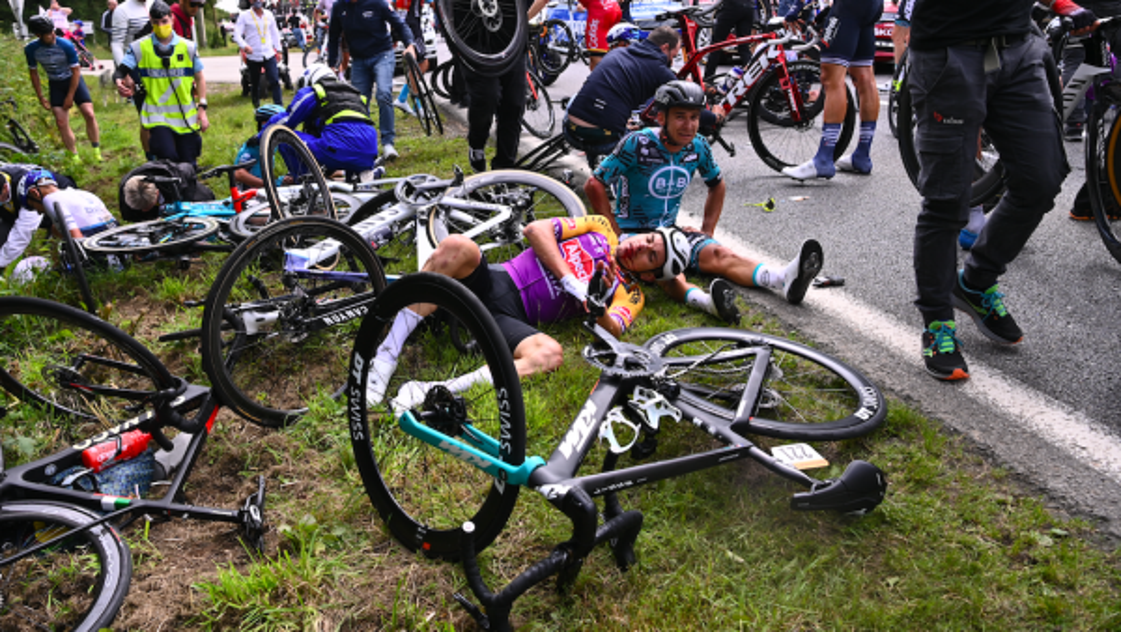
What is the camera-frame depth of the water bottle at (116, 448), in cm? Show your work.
Edges: (83, 464), (151, 435)
Real size across the line of sight ≈ 28.4 cm
Size in the image = √((151 − 83)² + (464 − 435)²) = 74 px
Focal length ≈ 700 px
Depth = focal length × real size ÷ size in the image = 700 × 28.4 ÷ 74 = 268.6 cm
